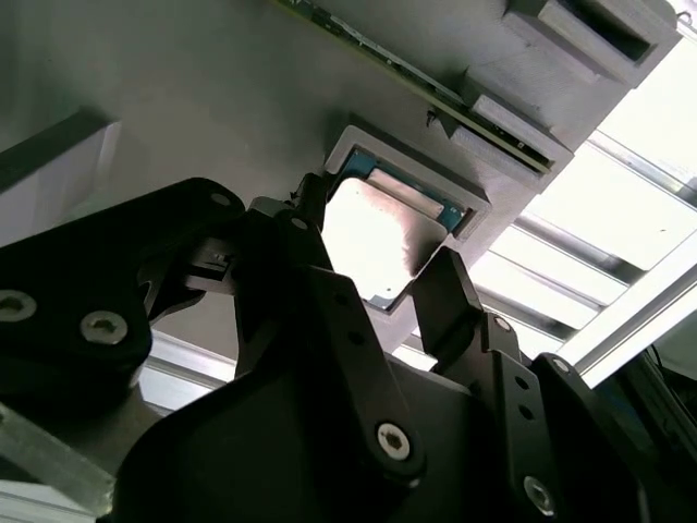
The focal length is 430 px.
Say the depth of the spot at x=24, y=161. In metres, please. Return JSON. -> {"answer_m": 0.114}
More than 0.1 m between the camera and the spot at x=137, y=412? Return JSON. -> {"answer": false}
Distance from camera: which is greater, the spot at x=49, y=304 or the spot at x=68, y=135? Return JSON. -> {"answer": "spot at x=68, y=135"}
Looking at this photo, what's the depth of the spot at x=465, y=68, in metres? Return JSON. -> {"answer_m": 0.135}
